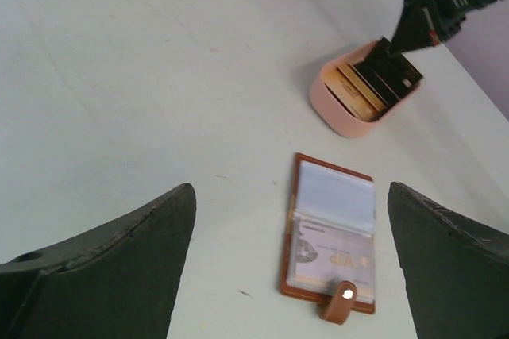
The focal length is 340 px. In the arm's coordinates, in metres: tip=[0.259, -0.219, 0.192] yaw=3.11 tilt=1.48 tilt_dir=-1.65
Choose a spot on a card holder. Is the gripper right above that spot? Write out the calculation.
Card holder: at (294, 291)
Spot straight below the gripper: (204, 282)
Offset right in the picture ~ 0.081 m
Offset up in the picture ~ -0.002 m
Picture right, in the arm's axes = (cos(yaw), sin(yaw)) = (cos(3.11), sin(3.11)) = (-1.000, 0.032)
Picture up, in the arm's axes = (-sin(yaw), cos(yaw)) = (-0.032, -1.000)
Move = offset right * picture right + offset up * picture up = 0.081 * (-1.000, 0.032) + (-0.002) * (-0.032, -1.000) = (-0.081, 0.005) m
Target = tip + move = (0.259, -0.219) + (-0.081, 0.005) = (0.178, -0.214) m
Distance to move = sqrt((-0.081)**2 + 0.005**2) = 0.081 m
Lined up (within 0.02 m)? 0.081 >= 0.02, so no
